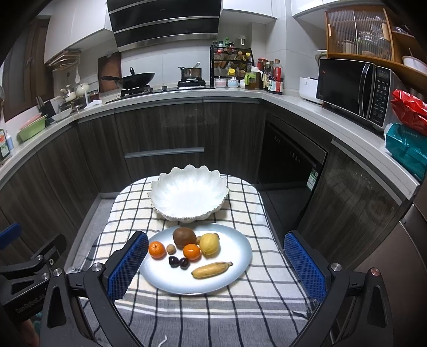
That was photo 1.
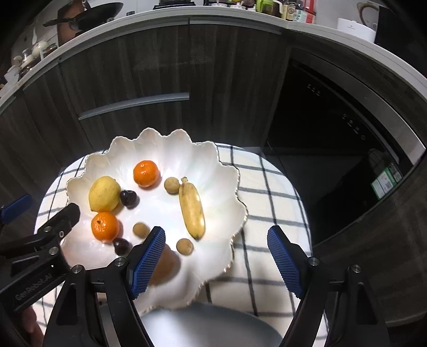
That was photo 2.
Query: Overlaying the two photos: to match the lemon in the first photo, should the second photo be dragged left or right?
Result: right
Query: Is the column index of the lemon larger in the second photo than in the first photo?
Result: no
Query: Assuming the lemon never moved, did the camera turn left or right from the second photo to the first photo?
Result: left
